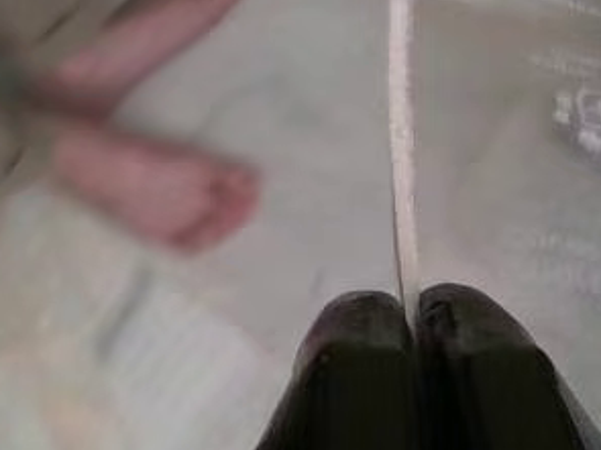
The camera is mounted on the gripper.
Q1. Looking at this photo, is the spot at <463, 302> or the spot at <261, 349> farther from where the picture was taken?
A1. The spot at <261, 349>

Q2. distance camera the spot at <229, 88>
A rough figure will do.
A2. 77 cm

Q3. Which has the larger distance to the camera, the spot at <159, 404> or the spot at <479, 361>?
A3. The spot at <159, 404>

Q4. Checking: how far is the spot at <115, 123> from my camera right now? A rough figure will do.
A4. 79 cm

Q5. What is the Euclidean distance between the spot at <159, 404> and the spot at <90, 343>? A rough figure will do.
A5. 9 cm

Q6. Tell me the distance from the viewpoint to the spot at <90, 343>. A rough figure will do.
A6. 77 cm

